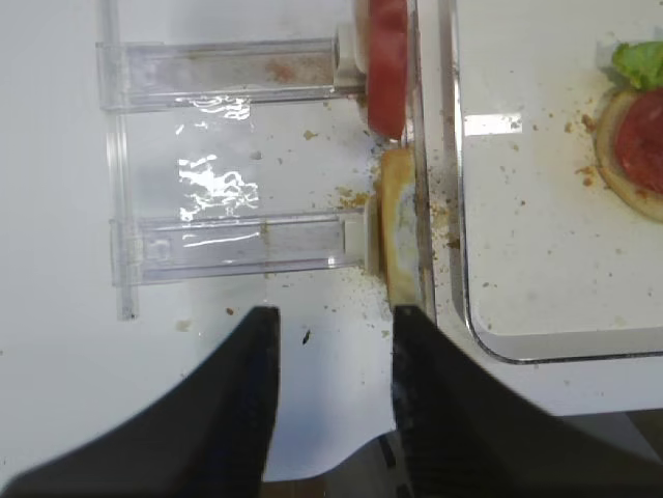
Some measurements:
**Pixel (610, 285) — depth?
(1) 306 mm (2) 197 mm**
(1) 306 mm

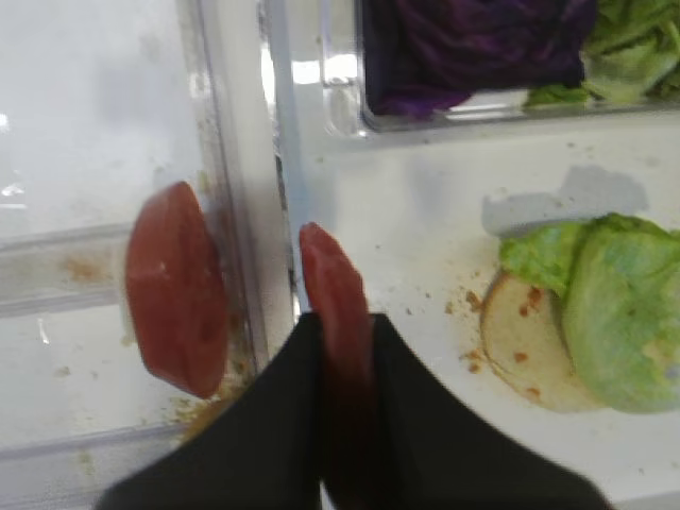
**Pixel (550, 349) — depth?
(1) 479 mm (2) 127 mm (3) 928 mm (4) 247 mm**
(4) 247 mm

